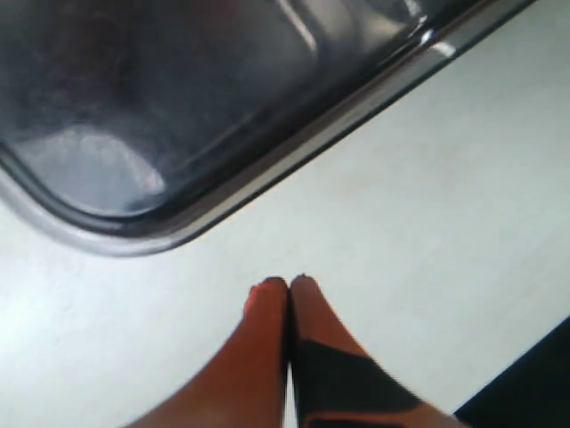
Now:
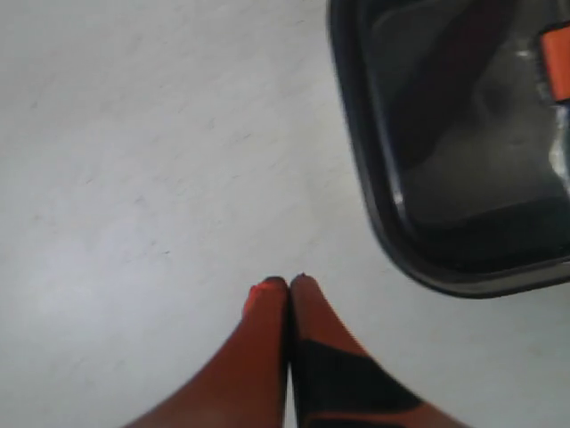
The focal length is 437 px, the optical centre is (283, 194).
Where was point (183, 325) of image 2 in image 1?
out of view
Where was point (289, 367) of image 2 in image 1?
on the gripper
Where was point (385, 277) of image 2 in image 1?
[153, 244]
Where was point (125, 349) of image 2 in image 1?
out of view
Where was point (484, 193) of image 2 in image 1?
[215, 114]
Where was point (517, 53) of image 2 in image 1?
out of view
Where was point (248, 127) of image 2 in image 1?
out of view
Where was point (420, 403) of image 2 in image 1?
on the gripper
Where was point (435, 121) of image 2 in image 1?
[127, 50]
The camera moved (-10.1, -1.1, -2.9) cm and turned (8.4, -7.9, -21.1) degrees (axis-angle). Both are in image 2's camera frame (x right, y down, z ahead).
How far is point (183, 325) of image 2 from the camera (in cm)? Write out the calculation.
Same point in image 1: out of view, so can't triangulate
Estimated depth ≈ 26.2 cm
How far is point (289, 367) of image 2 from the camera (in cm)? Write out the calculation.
Same point in image 1: it moves with the camera, so can't triangulate
Estimated depth ≈ 10.6 cm
